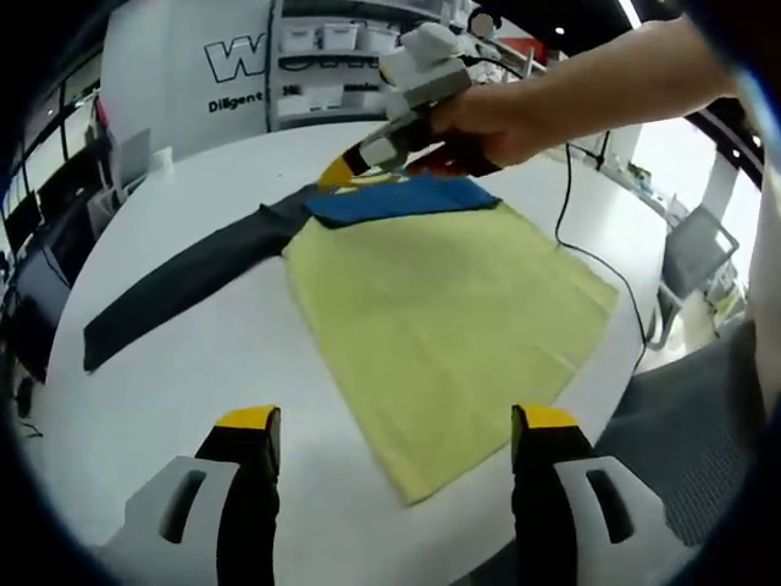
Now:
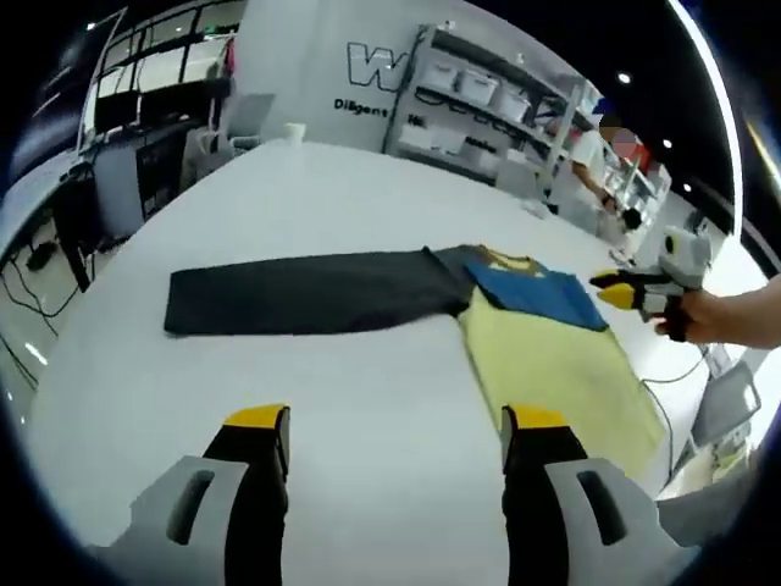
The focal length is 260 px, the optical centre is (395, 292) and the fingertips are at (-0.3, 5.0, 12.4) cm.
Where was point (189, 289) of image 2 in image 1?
[94, 331]
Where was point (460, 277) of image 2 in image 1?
[296, 216]
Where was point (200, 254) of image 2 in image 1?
[100, 302]
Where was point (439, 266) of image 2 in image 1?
[274, 216]
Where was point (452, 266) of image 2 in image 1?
[286, 210]
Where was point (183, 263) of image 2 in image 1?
[90, 315]
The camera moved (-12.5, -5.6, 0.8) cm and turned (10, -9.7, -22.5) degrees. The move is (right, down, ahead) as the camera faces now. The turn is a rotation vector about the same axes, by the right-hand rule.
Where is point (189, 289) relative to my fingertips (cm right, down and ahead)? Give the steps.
In image 1: (94, 331)
Lens distortion: too large to triangulate
Depth by eye ~ 19.3 cm
Right of the camera ~ -19.9 cm
Down from the camera ~ -0.3 cm
Offset = (right, down, depth) - fingertips = (-19.9, -0.3, 19.3) - (-0.3, 5.0, 12.4) = (-19.6, -5.3, 6.9) cm
Between the fingers? no
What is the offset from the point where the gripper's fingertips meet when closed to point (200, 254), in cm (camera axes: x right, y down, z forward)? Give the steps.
In image 1: (100, 302)
Lens distortion: too large to triangulate
Depth by eye ~ 23.5 cm
Right of the camera ~ -22.4 cm
Down from the camera ~ -4.4 cm
Offset = (right, down, depth) - fingertips = (-22.4, -4.4, 23.5) - (-0.3, 5.0, 12.4) = (-22.1, -9.4, 11.1) cm
Between the fingers? no
